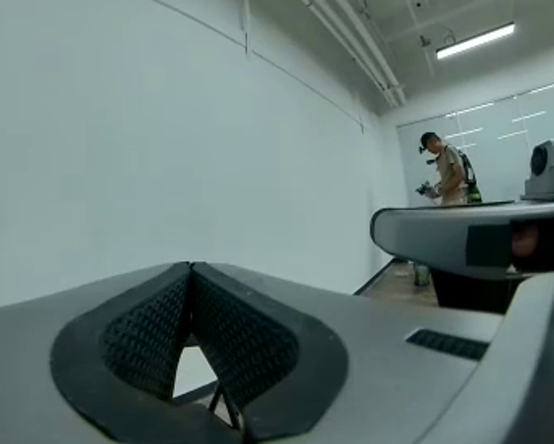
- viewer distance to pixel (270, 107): 5.0 ft
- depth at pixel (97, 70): 2.0 ft
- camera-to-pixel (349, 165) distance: 8.9 ft
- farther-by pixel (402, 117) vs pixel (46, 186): 11.6 ft
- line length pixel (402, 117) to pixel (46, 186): 16.1 ft
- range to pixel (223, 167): 3.9 ft
